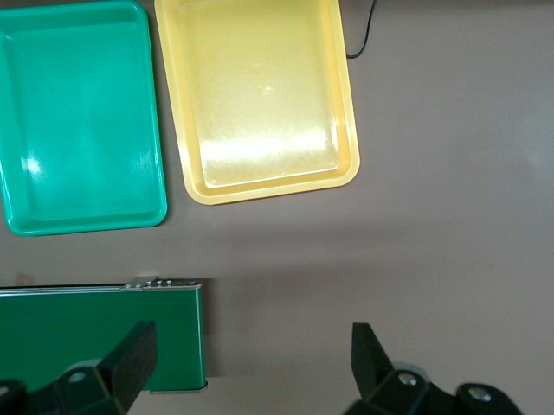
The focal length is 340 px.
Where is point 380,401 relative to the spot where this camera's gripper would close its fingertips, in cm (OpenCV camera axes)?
(3.9, -0.6, -7.1)

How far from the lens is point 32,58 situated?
20.25 inches

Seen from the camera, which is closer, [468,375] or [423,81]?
[423,81]

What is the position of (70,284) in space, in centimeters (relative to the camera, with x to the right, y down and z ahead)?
(-34.1, 12.5, 54.3)

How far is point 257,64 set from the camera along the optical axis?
51.3 centimetres

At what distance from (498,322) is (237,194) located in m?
0.472

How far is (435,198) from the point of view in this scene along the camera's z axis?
0.528 meters

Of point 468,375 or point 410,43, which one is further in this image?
point 468,375

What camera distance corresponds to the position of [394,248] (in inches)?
21.05

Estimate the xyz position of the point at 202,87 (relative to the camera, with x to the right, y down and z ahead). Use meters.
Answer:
(-0.118, -0.187, 0.516)

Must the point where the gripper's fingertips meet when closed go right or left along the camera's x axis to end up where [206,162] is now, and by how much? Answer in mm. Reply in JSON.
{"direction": "left", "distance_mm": 103}

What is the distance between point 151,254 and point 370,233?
35.3cm

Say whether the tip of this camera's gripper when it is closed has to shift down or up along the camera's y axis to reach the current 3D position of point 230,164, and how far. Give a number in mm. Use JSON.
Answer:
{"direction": "up", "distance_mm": 129}

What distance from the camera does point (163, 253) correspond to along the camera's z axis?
1.764 ft

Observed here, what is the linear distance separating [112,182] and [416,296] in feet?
1.707

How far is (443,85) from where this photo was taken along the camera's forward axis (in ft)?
1.686

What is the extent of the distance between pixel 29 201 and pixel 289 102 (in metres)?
0.443

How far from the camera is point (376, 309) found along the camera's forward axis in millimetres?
543

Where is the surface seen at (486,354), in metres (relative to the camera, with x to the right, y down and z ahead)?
(0.342, 0.242, 0.548)

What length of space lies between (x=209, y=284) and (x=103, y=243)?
184 millimetres

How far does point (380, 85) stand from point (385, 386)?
0.496 m

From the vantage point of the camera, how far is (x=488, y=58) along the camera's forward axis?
20.08 inches

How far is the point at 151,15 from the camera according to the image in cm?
50.8

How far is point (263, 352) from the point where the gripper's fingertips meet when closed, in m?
0.424
